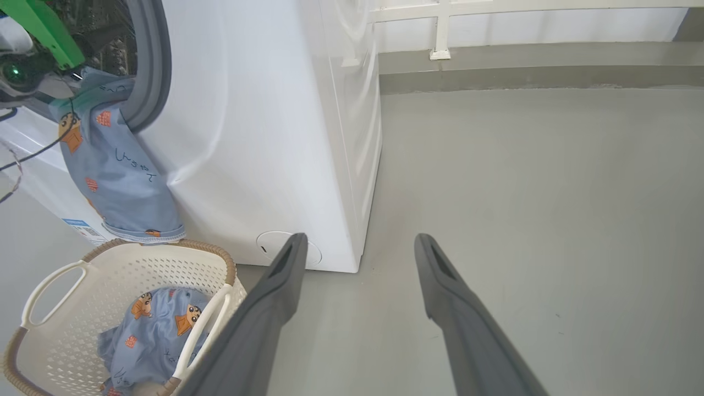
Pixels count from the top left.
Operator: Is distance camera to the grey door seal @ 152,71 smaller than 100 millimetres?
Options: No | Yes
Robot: No
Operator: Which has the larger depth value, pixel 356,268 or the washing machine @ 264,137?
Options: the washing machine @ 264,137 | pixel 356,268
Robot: pixel 356,268
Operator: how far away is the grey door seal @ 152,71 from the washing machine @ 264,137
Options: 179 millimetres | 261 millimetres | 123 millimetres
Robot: 123 millimetres
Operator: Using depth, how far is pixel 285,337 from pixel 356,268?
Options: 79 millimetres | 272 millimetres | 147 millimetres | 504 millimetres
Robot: 147 millimetres
